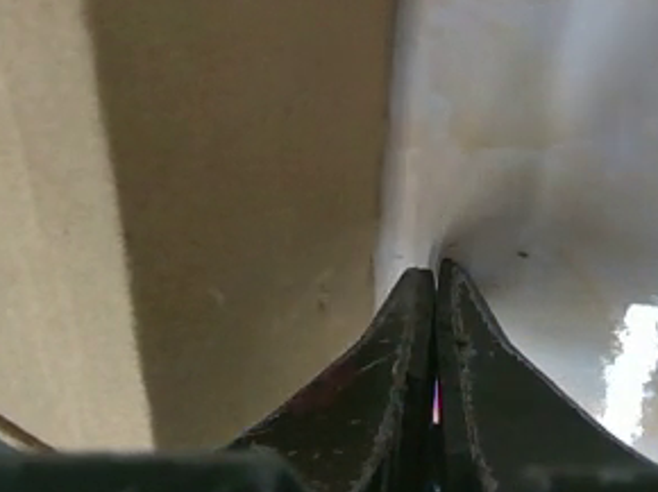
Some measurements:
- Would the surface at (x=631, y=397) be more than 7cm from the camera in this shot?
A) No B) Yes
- B) Yes
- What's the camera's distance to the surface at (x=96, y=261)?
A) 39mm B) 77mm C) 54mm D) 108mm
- D) 108mm
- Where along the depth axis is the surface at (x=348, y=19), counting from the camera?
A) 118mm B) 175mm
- A) 118mm
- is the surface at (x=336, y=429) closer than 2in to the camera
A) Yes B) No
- B) No
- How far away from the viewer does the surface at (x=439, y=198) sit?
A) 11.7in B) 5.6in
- B) 5.6in
